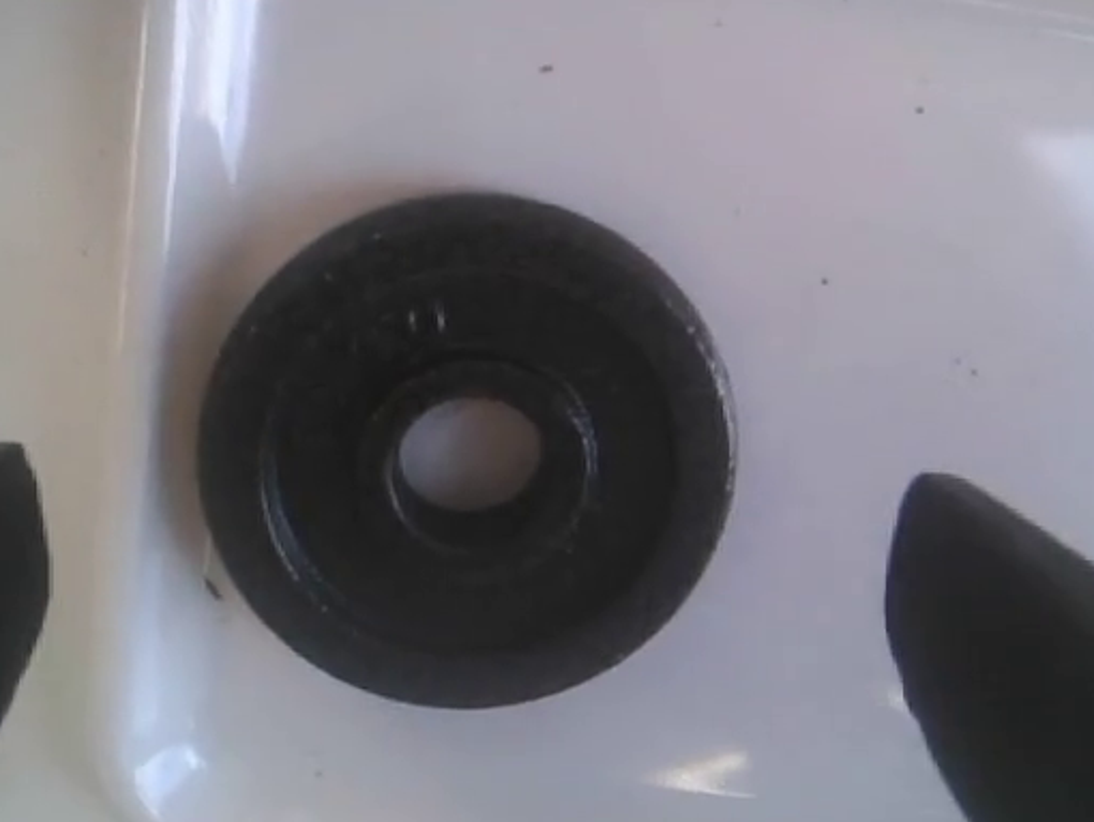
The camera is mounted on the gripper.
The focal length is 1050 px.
* **the white tray camera range (mm):** 182
* **est. distance the white tray located at column 880, row 119 to the black plate located at column 470, row 453 (mm):** 91
* **the black plate - width (mm):** 91
* **depth of the black plate (mm):** 187
